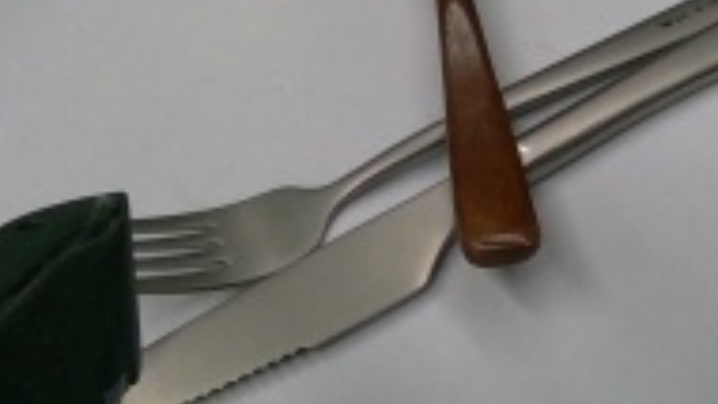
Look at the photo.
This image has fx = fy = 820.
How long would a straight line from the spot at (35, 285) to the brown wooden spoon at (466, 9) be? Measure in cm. Close to 15.6 cm.
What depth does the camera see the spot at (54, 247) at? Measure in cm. Close to 7.3 cm.
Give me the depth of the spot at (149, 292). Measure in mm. Around 187 mm.
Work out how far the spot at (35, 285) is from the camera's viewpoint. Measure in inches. The depth is 2.7 in.
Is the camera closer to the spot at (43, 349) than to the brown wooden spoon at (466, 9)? yes
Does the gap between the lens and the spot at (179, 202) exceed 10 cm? yes
